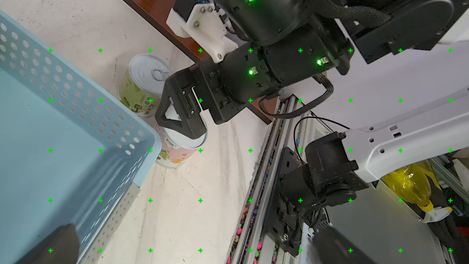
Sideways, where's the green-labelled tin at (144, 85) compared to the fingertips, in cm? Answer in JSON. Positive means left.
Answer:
{"left_cm": 7.8}
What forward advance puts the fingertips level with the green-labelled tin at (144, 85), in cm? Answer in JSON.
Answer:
{"result_cm": 26.8}
